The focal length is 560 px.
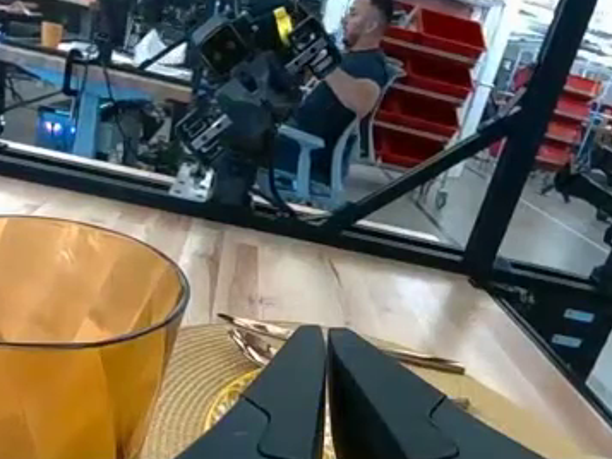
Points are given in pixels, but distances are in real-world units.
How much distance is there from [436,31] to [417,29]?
3.58 inches

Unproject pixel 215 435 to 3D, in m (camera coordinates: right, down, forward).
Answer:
(-0.011, 0.024, 0.063)

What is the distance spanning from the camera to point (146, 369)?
0.163m

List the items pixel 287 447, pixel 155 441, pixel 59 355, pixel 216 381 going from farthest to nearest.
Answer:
pixel 216 381 > pixel 155 441 > pixel 59 355 > pixel 287 447

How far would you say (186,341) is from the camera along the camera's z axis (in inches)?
16.81

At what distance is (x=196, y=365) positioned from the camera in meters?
0.397

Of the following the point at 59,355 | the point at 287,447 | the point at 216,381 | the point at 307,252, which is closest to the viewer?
the point at 287,447

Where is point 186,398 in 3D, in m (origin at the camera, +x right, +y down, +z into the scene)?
(-0.079, 0.112, 0.358)

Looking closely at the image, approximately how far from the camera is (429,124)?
106.76 inches

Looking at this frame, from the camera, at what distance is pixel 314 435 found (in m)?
0.064

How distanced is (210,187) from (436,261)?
350mm

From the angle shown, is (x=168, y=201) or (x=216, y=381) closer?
(x=216, y=381)

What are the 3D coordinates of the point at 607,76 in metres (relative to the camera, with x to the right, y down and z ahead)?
(2.219, -1.126, 4.240)

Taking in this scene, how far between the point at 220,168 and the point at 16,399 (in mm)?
632

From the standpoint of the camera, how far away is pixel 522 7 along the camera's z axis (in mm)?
3510

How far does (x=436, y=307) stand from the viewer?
676 millimetres

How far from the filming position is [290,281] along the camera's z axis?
63.8 centimetres

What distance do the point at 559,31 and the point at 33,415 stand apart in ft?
2.475

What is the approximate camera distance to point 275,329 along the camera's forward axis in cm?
48.2

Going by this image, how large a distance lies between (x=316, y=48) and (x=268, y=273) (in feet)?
0.829

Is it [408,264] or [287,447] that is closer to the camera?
[287,447]

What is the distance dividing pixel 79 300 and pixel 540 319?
807 mm

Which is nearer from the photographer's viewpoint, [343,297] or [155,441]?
[155,441]
